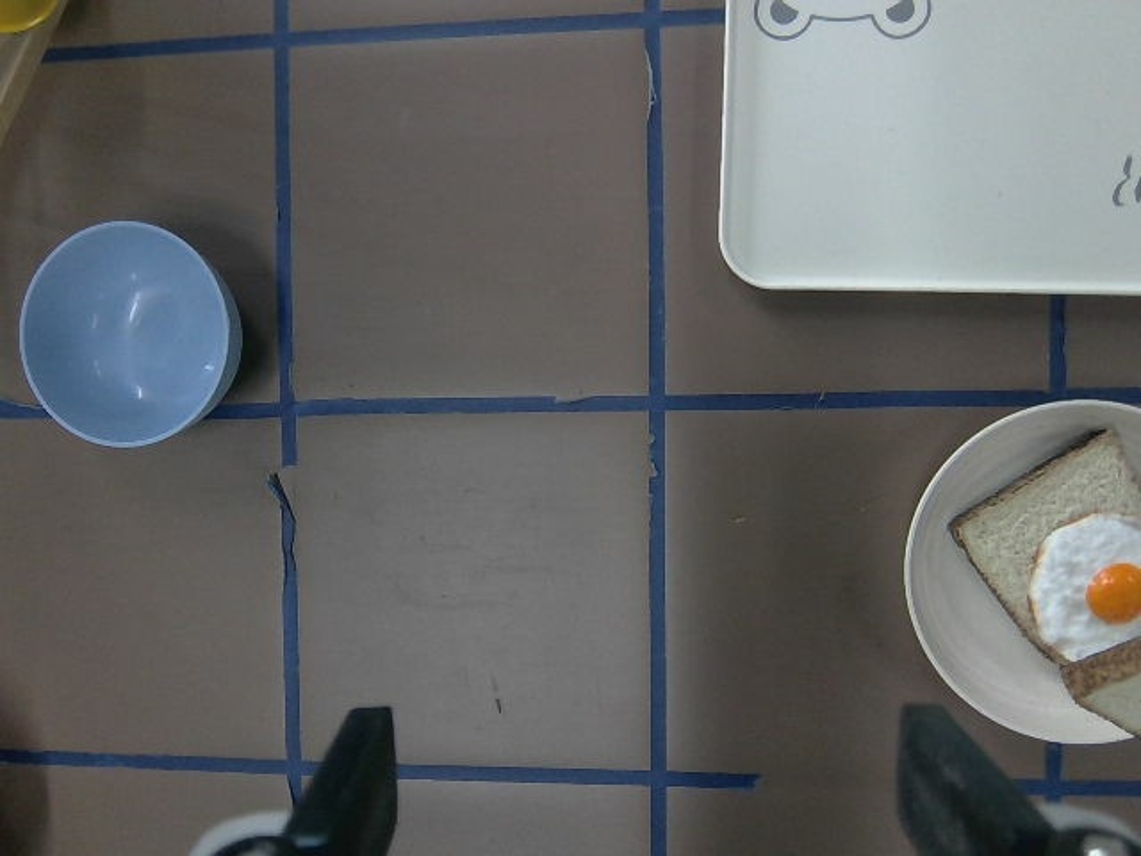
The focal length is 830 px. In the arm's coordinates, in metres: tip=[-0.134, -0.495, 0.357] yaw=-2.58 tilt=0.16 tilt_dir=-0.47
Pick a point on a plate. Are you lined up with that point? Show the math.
Plate: pixel (972, 642)
Where the gripper would land: (647, 534)
Error right in the image ≈ 0.196 m
Error up in the image ≈ -0.068 m
Image right, in the arm's axes = (cos(yaw), sin(yaw)) = (cos(-2.58), sin(-2.58)) = (-0.846, -0.533)
Image up, in the arm's axes = (-sin(yaw), cos(yaw)) = (0.533, -0.846)
Move = error right × image right + error up × image up = 0.196 × (-0.846, -0.533) + (-0.068) × (0.533, -0.846) = (-0.202, -0.047) m
Target = tip + move = (-0.134, -0.495) + (-0.202, -0.047) = (-0.336, -0.542) m
Distance to move = √((-0.202)² + (-0.047)²) = 0.207 m
Lined up (within 0.02 m)? 0.207 ≥ 0.02, so no
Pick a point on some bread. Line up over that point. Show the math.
Bread: pixel (1088, 480)
Where the gripper would land: (647, 534)
Error right in the image ≈ 0.256 m
Error up in the image ≈ 0.030 m
Image right, in the arm's axes = (cos(yaw), sin(yaw)) = (cos(-2.58), sin(-2.58)) = (-0.846, -0.533)
Image up, in the arm's axes = (-sin(yaw), cos(yaw)) = (0.533, -0.846)
Move = error right × image right + error up × image up = 0.256 × (-0.846, -0.533) + 0.030 × (0.533, -0.846) = (-0.201, -0.162) m
Target = tip + move = (-0.134, -0.495) + (-0.201, -0.162) = (-0.335, -0.657) m
Distance to move = √((-0.201)² + (-0.162)²) = 0.258 m
Lined up to begin with (within 0.02 m)? 0.258 ≥ 0.02, so no
